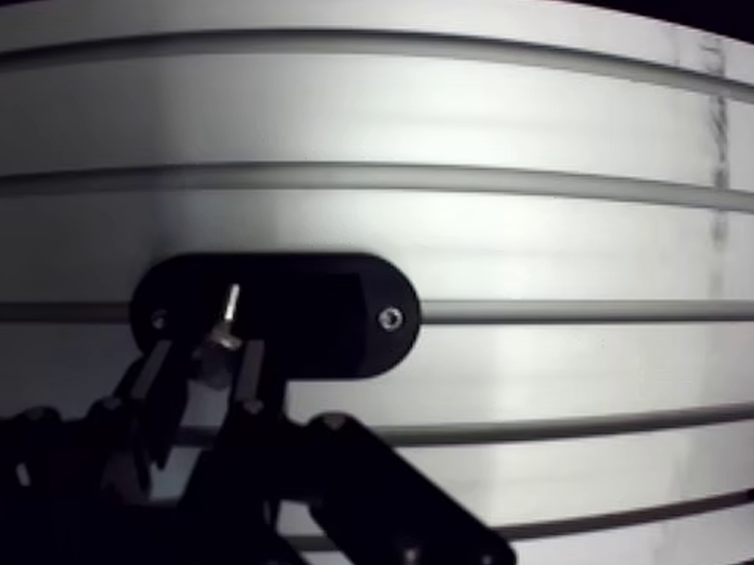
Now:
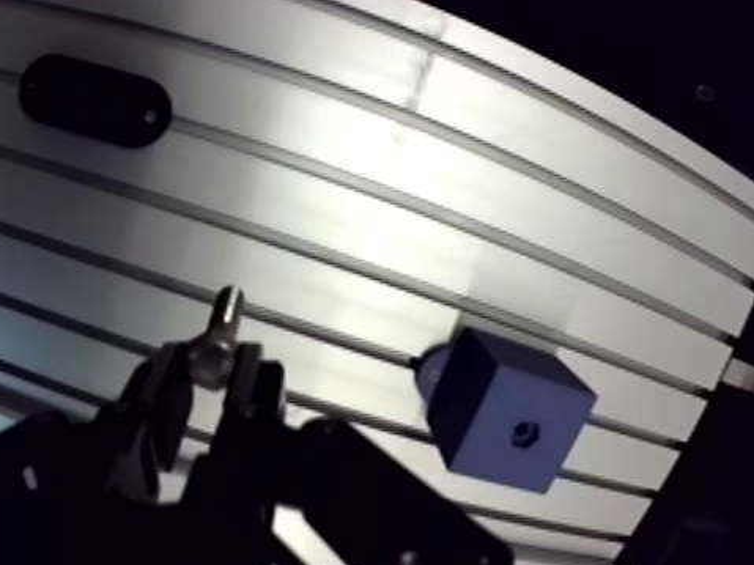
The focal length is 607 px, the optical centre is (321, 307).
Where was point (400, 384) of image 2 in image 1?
[748, 521]
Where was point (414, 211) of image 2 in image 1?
[747, 319]
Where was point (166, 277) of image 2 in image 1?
hidden
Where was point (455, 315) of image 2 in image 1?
out of view
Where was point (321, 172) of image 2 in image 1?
[637, 311]
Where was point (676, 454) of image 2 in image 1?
out of view
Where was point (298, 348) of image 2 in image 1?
[643, 539]
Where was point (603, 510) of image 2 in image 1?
out of view
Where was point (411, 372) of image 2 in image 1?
out of view
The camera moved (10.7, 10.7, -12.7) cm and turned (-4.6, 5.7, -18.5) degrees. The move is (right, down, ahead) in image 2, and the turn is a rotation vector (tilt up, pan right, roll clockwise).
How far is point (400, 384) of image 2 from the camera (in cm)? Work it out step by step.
Match in image 1: (748, 521)
Lens distortion: too large to triangulate
Depth by eye ≈ 41.1 cm
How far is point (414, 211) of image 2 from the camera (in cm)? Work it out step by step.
Match in image 1: (747, 319)
Lens distortion: too large to triangulate
Depth by eye ≈ 37.8 cm
